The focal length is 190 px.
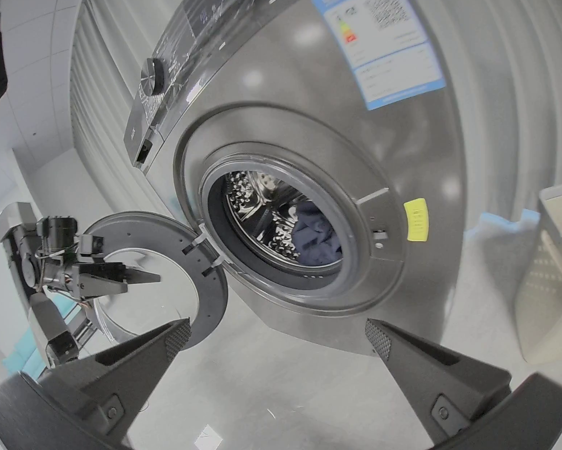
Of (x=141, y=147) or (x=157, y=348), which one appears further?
(x=141, y=147)

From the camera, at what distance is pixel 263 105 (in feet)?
0.567

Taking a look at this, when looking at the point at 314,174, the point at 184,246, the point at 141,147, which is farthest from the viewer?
the point at 184,246

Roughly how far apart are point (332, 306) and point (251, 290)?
24.5 centimetres

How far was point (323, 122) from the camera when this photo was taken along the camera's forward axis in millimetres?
159

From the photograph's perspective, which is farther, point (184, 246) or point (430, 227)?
point (184, 246)

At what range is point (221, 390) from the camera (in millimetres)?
564

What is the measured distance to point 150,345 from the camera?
0.203ft

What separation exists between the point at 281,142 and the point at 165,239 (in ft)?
1.191

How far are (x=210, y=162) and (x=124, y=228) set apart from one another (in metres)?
0.289

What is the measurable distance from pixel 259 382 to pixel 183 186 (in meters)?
0.688

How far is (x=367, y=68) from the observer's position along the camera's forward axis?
11.3cm

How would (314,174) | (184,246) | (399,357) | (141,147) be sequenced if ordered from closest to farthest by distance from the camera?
(399,357) < (314,174) < (141,147) < (184,246)

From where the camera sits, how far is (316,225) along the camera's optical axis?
408mm

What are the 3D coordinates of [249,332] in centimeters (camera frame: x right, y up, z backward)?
(-14.2, -49.5, -78.0)

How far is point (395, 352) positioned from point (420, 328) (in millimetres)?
316

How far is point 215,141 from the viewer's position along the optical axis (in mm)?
240

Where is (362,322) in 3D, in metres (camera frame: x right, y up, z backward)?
(0.172, -0.201, -0.348)

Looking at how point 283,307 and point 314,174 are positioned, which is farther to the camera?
point 283,307

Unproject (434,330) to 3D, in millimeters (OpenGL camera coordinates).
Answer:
(281, -191, -256)

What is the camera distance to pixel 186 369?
0.721 meters

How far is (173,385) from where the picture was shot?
65.1 centimetres

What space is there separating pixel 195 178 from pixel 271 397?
0.693 m
